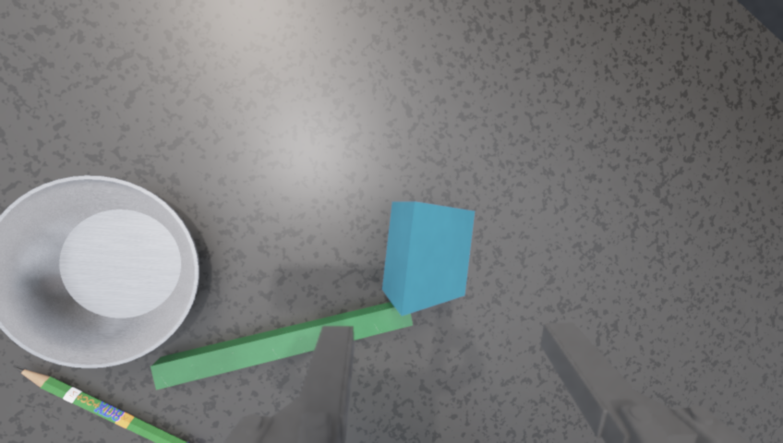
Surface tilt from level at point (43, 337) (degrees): 68 deg
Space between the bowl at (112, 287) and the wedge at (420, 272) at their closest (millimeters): 132 millimetres
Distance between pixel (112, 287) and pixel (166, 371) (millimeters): 72 millimetres
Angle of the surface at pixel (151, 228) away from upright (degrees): 90 deg
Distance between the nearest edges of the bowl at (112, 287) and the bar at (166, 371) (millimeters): 20 millimetres
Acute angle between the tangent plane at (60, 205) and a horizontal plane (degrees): 57 deg
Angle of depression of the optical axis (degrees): 79 deg
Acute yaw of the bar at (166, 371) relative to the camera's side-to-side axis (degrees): 11 deg
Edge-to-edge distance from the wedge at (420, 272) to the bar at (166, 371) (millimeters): 6 millimetres
